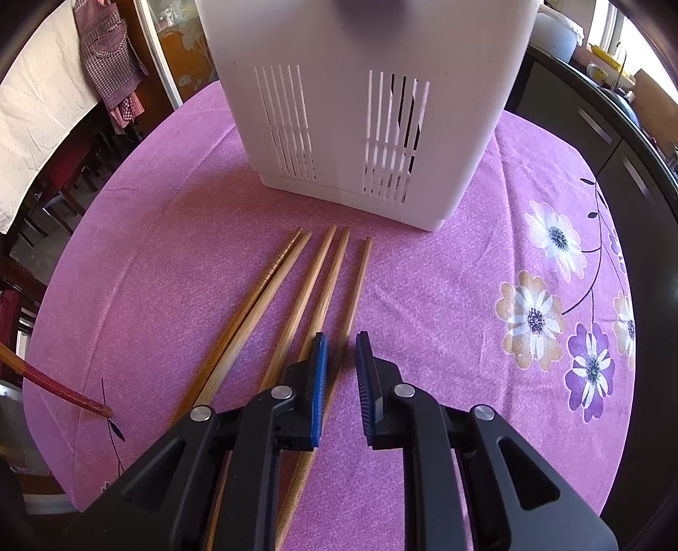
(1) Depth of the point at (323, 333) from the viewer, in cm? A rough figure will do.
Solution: roughly 12cm
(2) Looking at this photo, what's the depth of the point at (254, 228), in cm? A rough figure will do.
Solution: roughly 16cm
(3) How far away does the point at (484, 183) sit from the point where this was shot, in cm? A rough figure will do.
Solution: roughly 18cm
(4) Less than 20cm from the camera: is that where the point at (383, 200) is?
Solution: yes
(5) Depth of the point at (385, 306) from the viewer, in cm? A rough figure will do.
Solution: roughly 14cm
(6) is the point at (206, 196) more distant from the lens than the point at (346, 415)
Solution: yes
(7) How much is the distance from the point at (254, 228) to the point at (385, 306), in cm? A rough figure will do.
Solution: roughly 10cm
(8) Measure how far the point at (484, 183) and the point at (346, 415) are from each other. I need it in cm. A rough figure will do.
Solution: roughly 19cm
